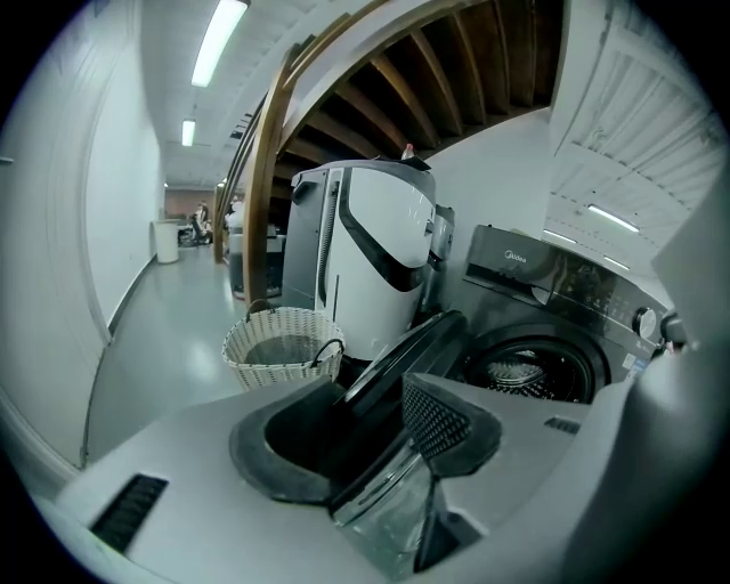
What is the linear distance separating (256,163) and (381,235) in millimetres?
1111

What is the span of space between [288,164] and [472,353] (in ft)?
5.685

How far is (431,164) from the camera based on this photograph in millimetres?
1496

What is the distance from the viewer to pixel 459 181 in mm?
1415

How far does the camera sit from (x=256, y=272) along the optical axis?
1.191 m

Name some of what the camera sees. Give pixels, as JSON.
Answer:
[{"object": "washing machine", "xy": [536, 307]}]

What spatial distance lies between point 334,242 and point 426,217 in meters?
0.385

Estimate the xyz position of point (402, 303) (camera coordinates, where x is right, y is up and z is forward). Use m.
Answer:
(0.147, -0.053, 0.700)

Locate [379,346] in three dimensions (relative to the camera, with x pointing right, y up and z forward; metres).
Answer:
(0.054, -0.235, 0.714)

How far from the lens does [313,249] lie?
2.322 ft

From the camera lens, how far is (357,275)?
0.640 m

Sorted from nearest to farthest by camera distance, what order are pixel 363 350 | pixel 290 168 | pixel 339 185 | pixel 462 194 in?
pixel 339 185
pixel 363 350
pixel 290 168
pixel 462 194

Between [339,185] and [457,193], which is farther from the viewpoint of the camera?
[457,193]

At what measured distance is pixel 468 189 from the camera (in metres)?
1.394

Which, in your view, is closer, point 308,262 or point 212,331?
point 308,262

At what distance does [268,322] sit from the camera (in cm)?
68.1

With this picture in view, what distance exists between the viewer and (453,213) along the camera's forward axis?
1.279 metres

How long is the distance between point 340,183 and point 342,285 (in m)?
0.403
